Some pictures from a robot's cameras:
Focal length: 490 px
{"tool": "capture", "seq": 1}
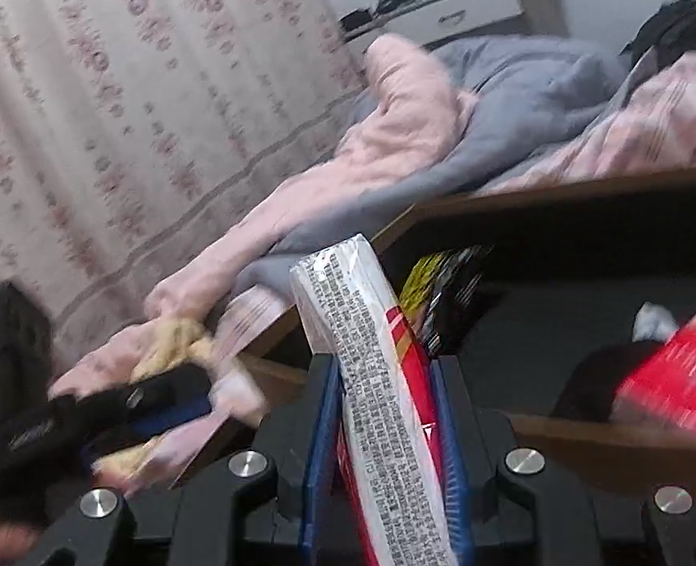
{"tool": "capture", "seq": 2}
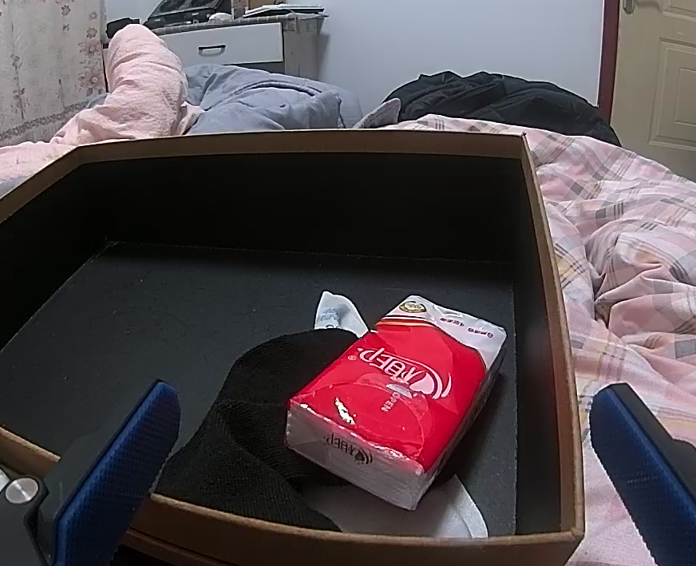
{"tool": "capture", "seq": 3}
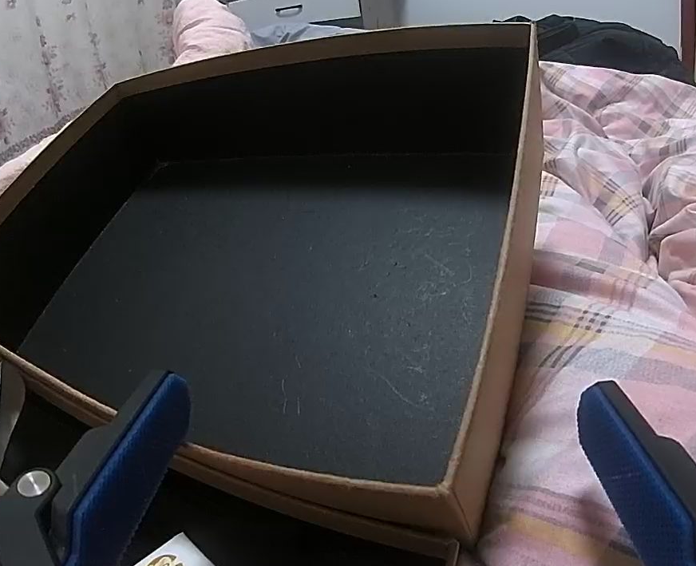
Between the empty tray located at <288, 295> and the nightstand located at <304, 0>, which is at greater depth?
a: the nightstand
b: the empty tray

a: the nightstand

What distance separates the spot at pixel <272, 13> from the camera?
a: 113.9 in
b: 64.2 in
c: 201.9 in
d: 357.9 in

b: 64.2 in

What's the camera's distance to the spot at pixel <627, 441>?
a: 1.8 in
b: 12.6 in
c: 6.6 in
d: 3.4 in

d: 3.4 in

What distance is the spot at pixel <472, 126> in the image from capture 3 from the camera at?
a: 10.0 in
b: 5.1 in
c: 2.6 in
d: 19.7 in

a: 10.0 in

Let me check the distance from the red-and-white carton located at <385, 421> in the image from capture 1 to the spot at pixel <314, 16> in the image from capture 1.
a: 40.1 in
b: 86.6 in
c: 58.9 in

b: 86.6 in

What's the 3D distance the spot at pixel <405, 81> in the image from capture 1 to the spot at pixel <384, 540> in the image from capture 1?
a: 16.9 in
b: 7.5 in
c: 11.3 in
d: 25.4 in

d: 25.4 in

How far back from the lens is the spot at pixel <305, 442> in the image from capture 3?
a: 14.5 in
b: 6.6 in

b: 6.6 in

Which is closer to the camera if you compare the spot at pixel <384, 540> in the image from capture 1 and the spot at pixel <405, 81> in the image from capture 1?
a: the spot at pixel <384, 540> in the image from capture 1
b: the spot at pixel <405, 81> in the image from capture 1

a: the spot at pixel <384, 540> in the image from capture 1

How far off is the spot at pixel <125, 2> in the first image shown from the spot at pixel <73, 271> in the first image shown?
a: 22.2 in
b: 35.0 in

b: 35.0 in

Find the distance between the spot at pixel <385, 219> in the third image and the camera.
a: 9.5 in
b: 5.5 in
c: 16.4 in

a: 9.5 in

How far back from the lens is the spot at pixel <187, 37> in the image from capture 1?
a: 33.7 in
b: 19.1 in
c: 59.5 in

c: 59.5 in

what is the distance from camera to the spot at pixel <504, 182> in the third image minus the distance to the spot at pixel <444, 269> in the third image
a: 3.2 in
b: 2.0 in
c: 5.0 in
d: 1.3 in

d: 1.3 in

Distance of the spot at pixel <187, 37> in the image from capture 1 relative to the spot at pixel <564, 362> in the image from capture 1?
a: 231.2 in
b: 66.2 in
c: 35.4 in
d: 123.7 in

b: 66.2 in

